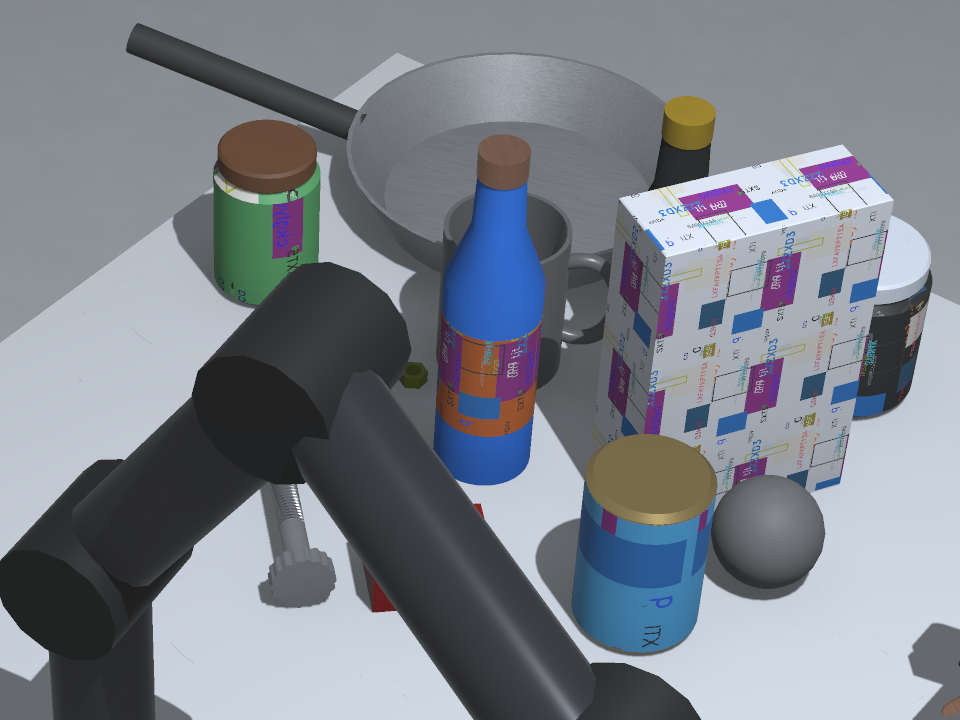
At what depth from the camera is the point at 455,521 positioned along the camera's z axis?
3.787ft

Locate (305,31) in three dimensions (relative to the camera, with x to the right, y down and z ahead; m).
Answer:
(-0.225, -0.424, 3.587)

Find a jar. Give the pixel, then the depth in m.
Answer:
(264,207), 1.756 m

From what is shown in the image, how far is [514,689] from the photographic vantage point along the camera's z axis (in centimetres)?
112.2

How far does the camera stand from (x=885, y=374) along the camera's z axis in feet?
5.70

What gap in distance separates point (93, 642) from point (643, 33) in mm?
2398

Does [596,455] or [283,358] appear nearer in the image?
[283,358]

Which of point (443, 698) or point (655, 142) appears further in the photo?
point (655, 142)

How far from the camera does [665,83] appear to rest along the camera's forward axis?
3.54 meters

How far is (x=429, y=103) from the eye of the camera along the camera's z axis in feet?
6.43

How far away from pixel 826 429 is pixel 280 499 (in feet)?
1.09

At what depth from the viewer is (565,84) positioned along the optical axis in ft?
6.48

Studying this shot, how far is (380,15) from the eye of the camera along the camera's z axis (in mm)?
3625

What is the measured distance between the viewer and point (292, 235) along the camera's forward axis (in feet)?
5.83

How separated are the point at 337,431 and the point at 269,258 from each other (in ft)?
2.04

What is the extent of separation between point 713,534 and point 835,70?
6.711 ft

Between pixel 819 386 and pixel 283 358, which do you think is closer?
pixel 283 358

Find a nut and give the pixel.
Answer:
(415, 379)

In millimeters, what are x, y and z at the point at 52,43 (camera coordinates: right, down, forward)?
(-543, -402, 3534)
